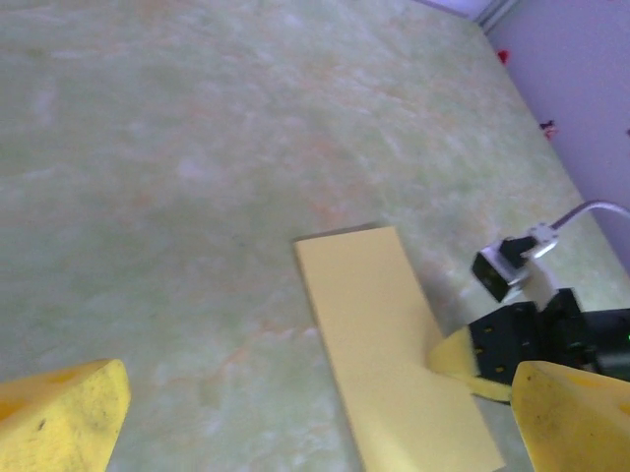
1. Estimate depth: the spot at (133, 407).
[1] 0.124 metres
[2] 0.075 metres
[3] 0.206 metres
3
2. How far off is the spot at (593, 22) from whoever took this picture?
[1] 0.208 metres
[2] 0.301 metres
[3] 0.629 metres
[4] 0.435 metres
3
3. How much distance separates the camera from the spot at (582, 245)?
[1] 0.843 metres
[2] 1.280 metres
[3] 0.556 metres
3
